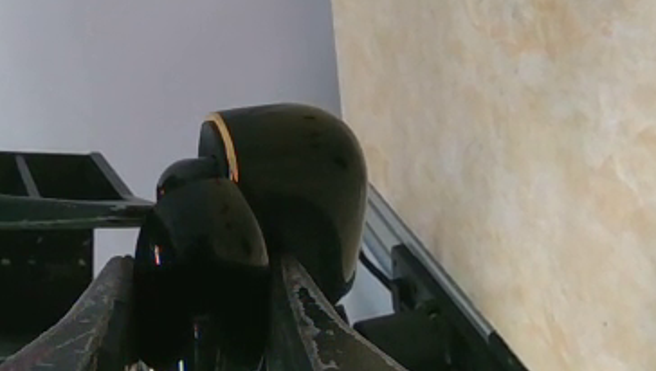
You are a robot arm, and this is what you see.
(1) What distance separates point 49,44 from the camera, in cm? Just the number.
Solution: 69.9
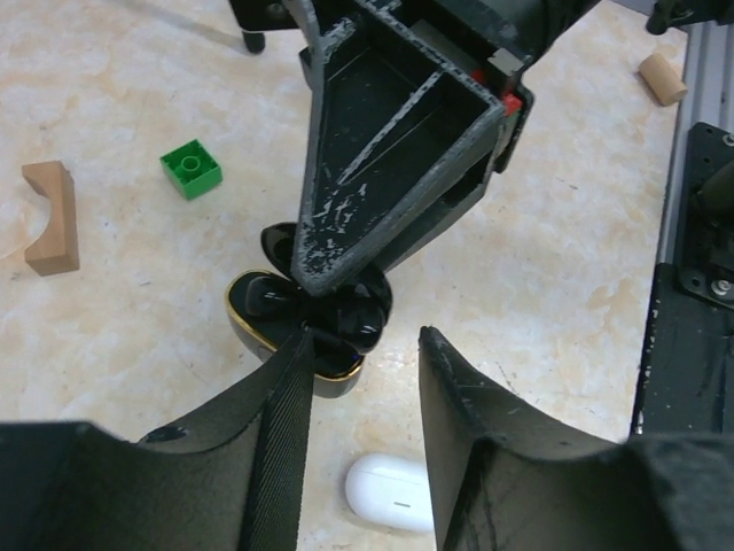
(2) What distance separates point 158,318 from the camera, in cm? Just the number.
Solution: 33.6
